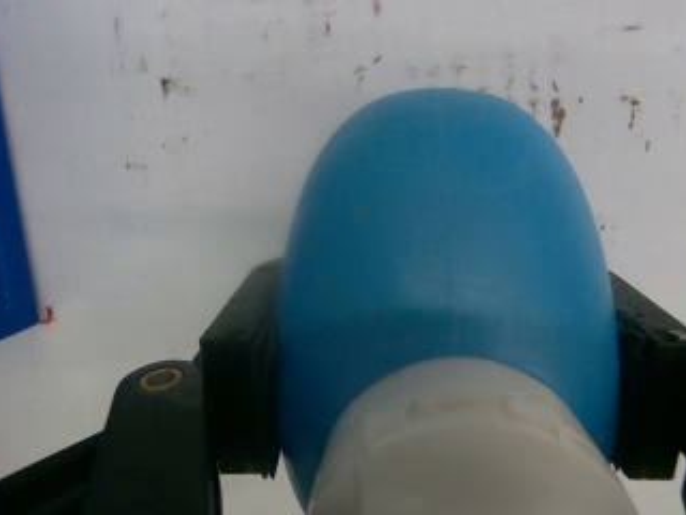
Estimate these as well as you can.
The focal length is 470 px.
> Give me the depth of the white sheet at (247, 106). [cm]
22.0 cm
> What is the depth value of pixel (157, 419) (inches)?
2.5 in
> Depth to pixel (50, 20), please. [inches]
8.7 in
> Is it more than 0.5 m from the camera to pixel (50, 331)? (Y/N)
N
